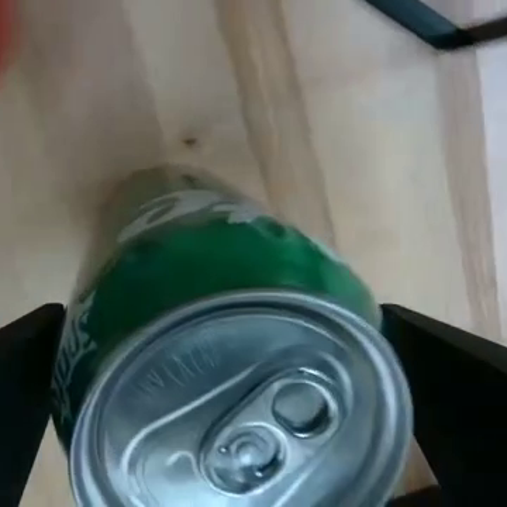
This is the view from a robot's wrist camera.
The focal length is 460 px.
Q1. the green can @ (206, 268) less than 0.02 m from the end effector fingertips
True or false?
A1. False

